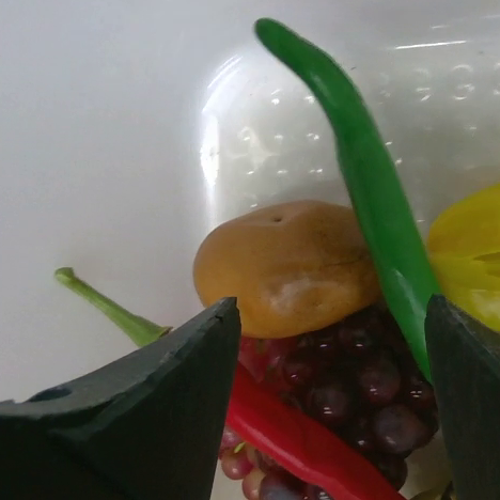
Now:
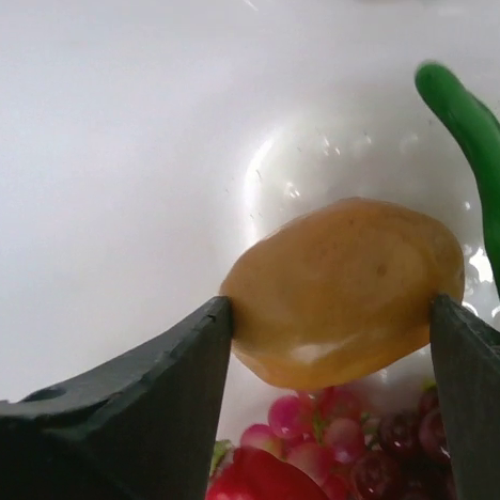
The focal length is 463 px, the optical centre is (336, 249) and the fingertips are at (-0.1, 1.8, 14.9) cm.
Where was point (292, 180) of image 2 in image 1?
[244, 121]
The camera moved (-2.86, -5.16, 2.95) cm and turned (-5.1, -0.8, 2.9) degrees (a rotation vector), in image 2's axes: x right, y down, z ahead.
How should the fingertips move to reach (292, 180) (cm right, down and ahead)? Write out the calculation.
Same point in image 1: (244, 121)
Lens distortion: small
Without the rotation = (244, 121) rotated by (5.1, 0.8, -2.9) degrees = (241, 81)
Parallax in y = 81 - 180 = -99 px
Pixels from centre = 81 - 249 = -168 px
Depth = (focal length * move down - pixels from centre * move ahead) / parallax = (463 * (-5.16) - (-168) * 2.95) / (-99) = (-2389.08 - (-495.6)) / (-99) = -1893.48 / (-99) = 19.1 cm
Right of the camera = (x - centre x) * depth / focal length = (292 - 336) * 19.1 / 463 = -1.8 cm
Down from the camera = (y - centre y) * depth / focal length = (180 - 249) * 19.1 / 463 = -2.8 cm
Offset = (right, down, depth) - fingertips = (-1.8, -2.8, 19.1) - (-0.1, 1.8, 14.9) = (-1.7, -4.6, 4.2) cm
Would the fingertips close on that exact spot? no
